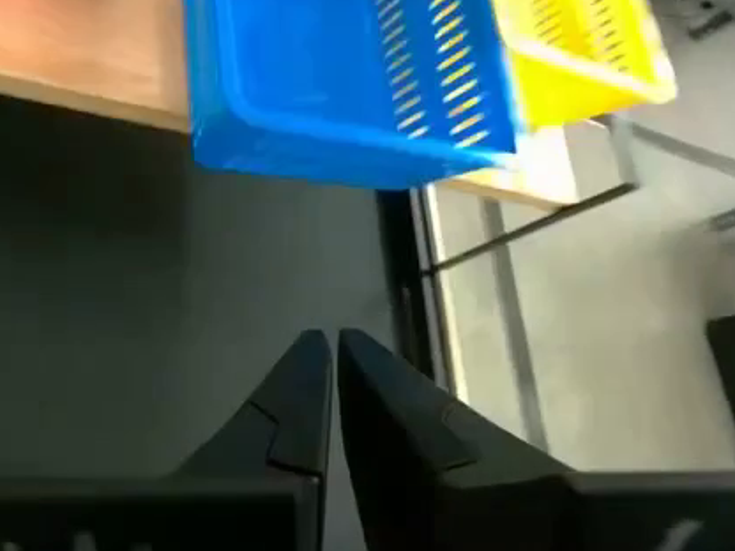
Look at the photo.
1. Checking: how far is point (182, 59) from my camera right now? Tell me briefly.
Somewhere near 7.8 inches.
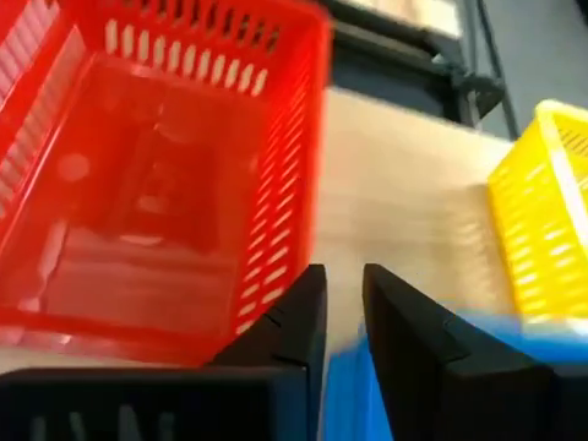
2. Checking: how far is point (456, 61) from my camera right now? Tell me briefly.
Somewhere near 19.7 inches.
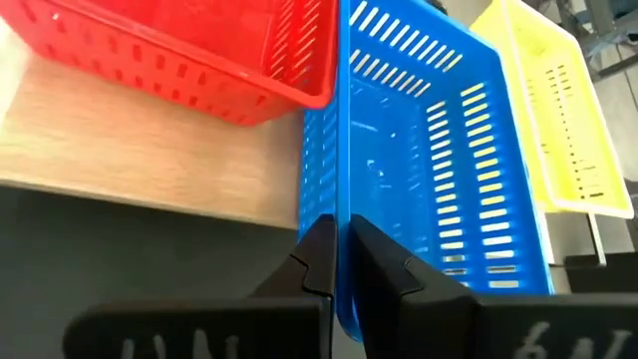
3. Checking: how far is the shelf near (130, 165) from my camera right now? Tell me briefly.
Somewhere near 5.1 inches.
